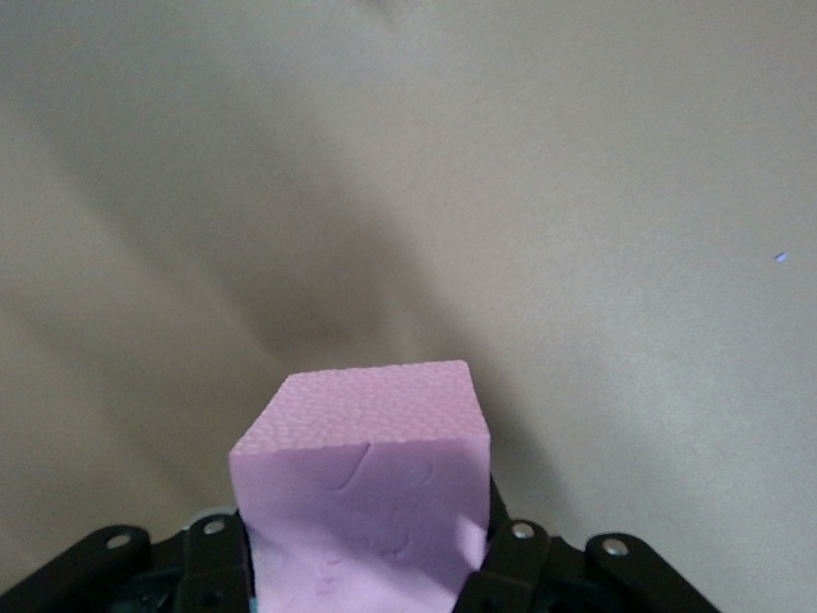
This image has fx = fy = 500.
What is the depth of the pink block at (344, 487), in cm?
11.4
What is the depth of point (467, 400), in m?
0.130
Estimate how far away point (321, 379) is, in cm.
15.4
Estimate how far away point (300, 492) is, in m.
0.112
